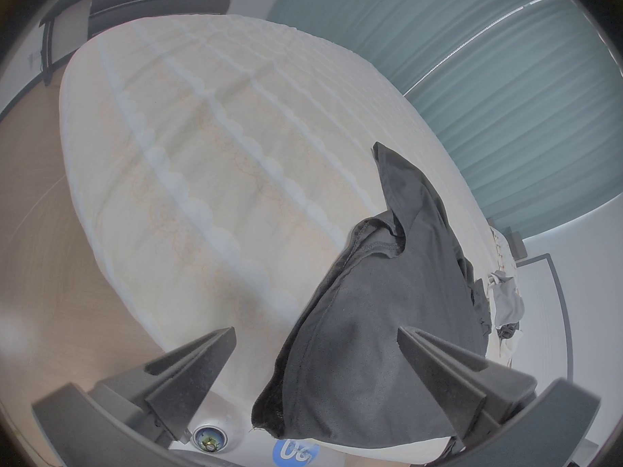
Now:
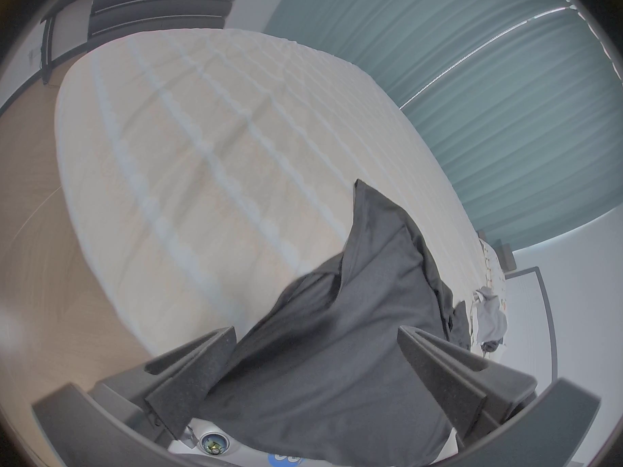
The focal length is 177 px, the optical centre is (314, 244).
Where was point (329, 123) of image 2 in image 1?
[333, 90]
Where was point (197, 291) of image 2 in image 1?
[183, 223]
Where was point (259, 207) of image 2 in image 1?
[261, 146]
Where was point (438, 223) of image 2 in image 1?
[450, 199]
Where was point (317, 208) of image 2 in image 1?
[325, 156]
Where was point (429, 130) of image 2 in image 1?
[433, 117]
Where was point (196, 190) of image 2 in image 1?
[195, 126]
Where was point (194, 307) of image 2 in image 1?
[177, 241]
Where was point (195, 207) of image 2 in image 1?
[191, 140]
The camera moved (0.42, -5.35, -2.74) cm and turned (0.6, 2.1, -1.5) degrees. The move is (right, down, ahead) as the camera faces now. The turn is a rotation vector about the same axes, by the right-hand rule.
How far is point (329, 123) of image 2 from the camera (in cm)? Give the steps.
In image 1: (333, 90)
Lens distortion: too large to triangulate
Depth ≈ 30.4 cm
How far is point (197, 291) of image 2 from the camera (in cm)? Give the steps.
In image 1: (183, 223)
Lens distortion: too large to triangulate
Depth ≈ 12.4 cm
